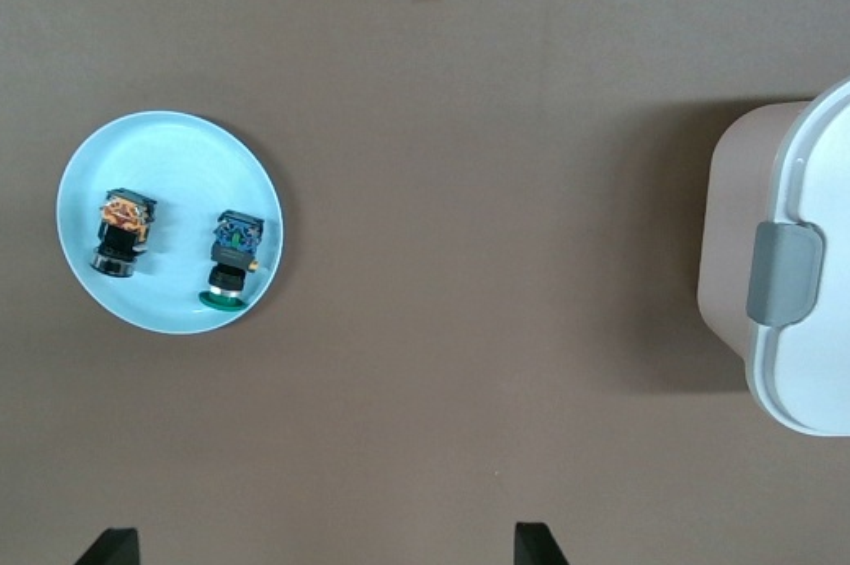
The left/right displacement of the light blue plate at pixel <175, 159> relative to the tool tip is 6 inches to the left.
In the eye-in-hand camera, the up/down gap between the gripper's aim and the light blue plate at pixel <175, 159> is 6 inches up.
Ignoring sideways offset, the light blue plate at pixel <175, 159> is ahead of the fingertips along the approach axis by 14 inches.
